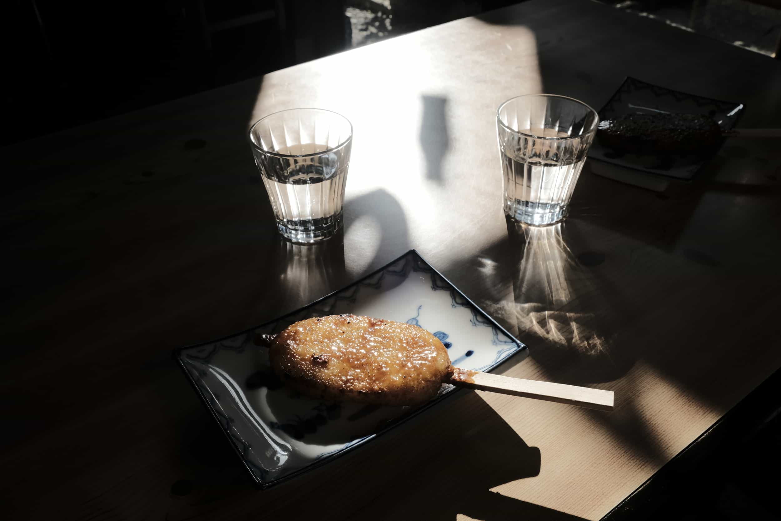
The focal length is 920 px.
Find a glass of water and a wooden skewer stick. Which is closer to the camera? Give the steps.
Glass of water: at (304, 169), depth ≈ 71.1 cm
Wooden skewer stick: at (514, 384), depth ≈ 58.2 cm
Compare the depths: 58.2 < 71.1
Closer: wooden skewer stick
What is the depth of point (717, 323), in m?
0.670
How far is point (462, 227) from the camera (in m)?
0.772
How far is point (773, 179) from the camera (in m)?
0.831
